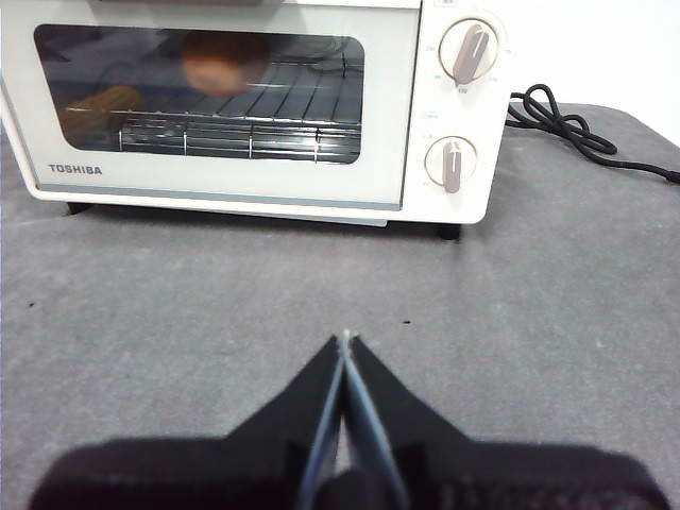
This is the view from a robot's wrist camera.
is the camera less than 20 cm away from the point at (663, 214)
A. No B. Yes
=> A. No
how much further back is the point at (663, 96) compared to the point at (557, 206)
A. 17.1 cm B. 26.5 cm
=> B. 26.5 cm
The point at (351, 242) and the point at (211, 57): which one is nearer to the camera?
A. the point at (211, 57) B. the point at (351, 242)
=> A. the point at (211, 57)
